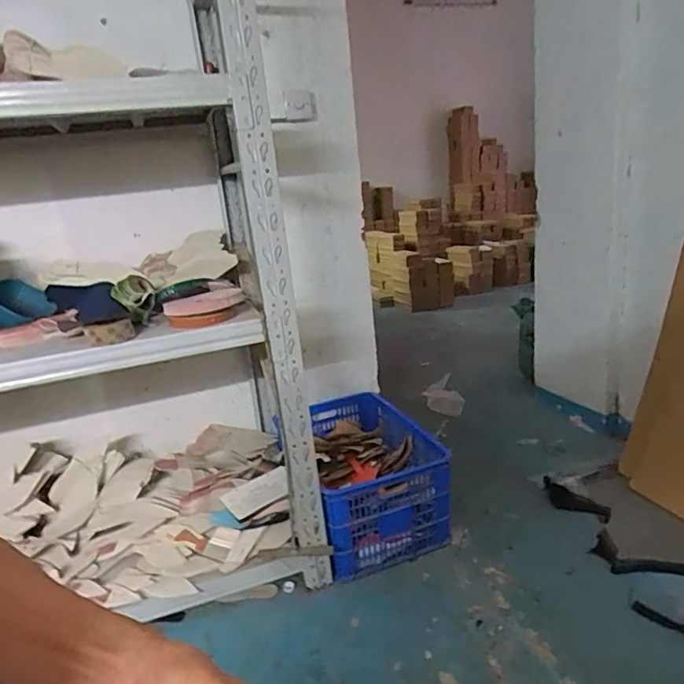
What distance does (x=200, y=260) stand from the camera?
1572mm

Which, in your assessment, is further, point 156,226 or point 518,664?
point 156,226

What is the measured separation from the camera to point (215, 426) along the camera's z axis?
6.061 ft

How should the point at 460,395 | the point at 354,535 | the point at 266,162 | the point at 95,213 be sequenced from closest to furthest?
the point at 266,162
the point at 354,535
the point at 95,213
the point at 460,395

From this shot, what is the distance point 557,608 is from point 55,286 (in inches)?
59.98

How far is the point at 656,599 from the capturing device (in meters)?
1.297

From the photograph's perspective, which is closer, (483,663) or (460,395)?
(483,663)

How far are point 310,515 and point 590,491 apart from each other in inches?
36.20

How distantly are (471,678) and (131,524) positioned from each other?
3.193ft

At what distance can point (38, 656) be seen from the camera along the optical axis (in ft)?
0.944

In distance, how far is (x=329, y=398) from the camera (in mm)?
2040

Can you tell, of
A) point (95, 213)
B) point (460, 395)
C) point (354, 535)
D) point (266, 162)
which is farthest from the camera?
point (460, 395)

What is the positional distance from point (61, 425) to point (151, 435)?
0.279m

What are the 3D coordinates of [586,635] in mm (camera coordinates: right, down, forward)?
(570, 686, 1223)

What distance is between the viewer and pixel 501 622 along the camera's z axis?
1277 millimetres

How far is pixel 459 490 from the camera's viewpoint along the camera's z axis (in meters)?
1.823

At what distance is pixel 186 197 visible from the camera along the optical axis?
62.96 inches

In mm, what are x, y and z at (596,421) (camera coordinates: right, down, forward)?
(1002, 311, 2061)

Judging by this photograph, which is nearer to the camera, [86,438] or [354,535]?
[354,535]

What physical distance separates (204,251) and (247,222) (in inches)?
7.00

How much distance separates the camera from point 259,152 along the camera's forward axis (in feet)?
3.768

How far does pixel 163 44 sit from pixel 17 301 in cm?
81.8

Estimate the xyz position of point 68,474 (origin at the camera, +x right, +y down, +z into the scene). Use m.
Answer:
(-0.813, 0.394, 1.557)
